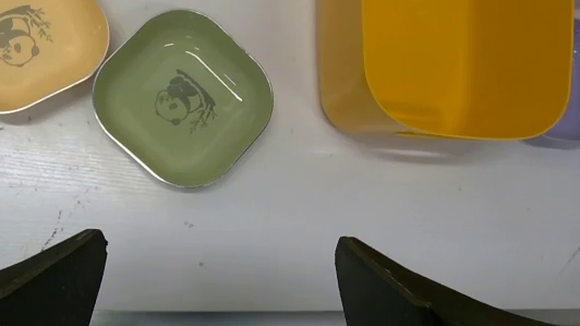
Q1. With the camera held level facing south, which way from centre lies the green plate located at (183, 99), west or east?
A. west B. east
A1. B

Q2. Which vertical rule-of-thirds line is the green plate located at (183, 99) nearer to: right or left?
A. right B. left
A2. B

